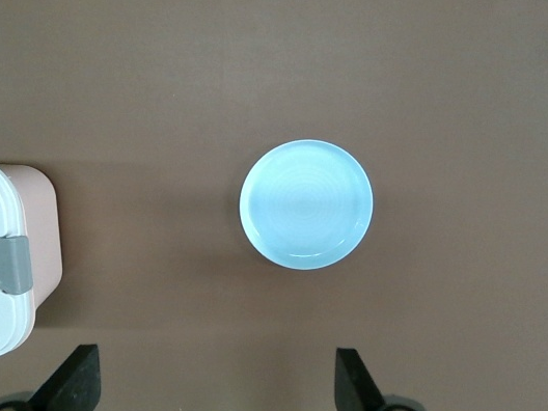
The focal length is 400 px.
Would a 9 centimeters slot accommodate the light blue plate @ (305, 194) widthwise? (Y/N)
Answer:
N
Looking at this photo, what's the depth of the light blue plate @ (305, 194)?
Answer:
The estimated depth of the light blue plate @ (305, 194) from the camera is 0.573 meters.
